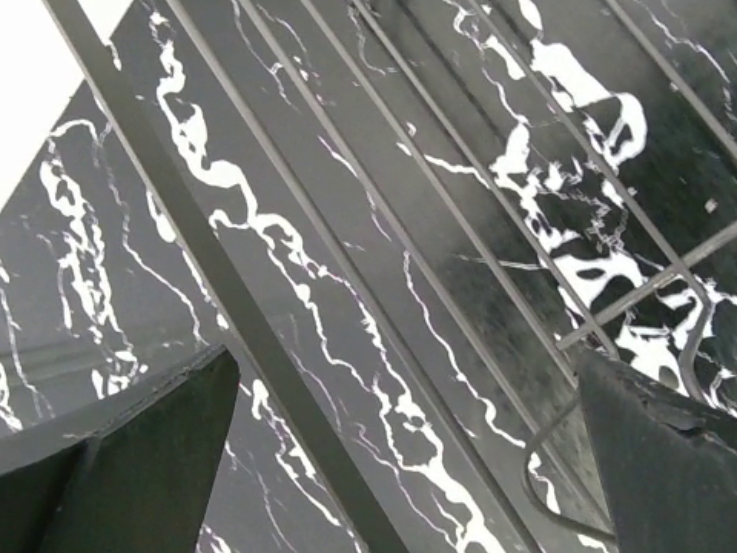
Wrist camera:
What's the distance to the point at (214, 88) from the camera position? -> 28.5 cm
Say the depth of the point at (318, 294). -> 26.6 cm
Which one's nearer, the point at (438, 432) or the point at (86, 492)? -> The point at (86, 492)
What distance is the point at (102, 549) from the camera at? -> 8.6 cm
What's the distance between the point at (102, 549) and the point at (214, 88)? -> 23.8 cm
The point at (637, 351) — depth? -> 19.4 cm
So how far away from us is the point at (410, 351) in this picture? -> 24.2 cm
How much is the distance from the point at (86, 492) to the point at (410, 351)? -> 17.0 cm
